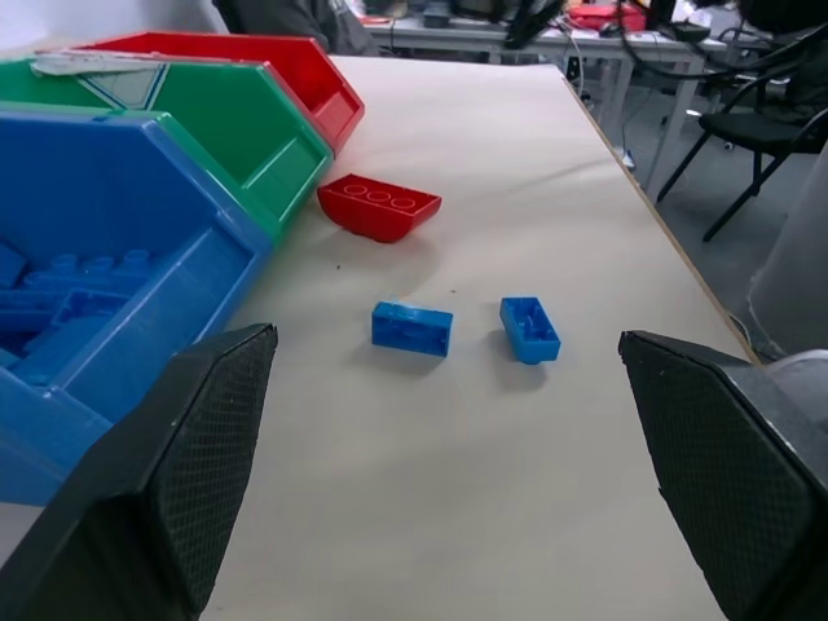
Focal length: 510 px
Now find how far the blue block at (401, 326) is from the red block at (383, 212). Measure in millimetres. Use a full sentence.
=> The distance from the red block at (383, 212) to the blue block at (401, 326) is 91 mm.
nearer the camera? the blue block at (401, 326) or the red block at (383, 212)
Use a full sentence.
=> Between the blue block at (401, 326) and the red block at (383, 212), the lens is nearest to the blue block.
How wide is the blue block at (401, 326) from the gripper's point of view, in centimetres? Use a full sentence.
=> The real-world width of the blue block at (401, 326) is close to 1.8 cm.
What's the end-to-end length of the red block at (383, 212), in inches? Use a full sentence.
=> Taking its longest dimension, the red block at (383, 212) measures about 2.4 in.
